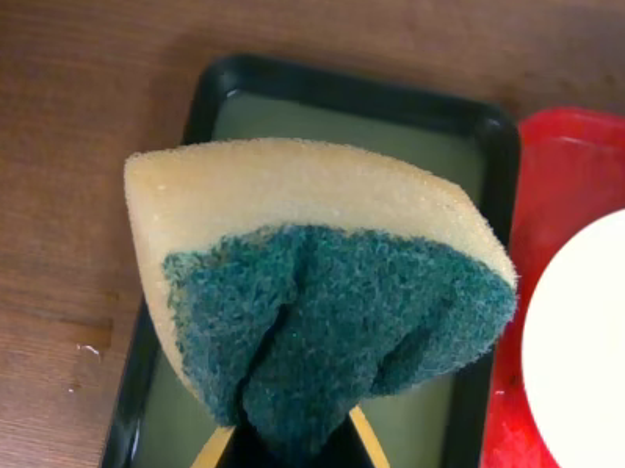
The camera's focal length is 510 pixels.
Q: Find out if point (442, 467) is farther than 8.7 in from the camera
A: yes
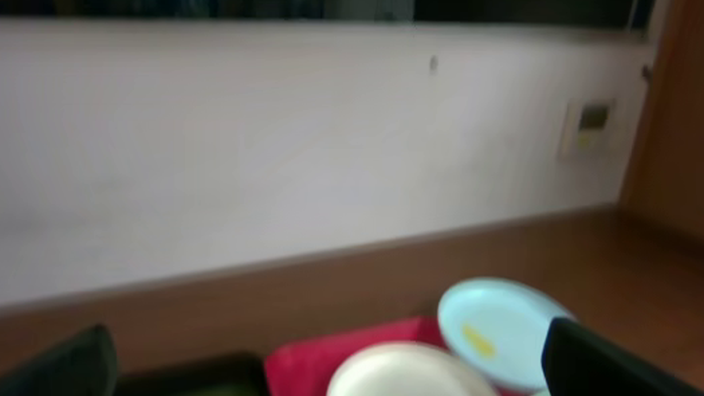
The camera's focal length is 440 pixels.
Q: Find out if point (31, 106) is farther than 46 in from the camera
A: no
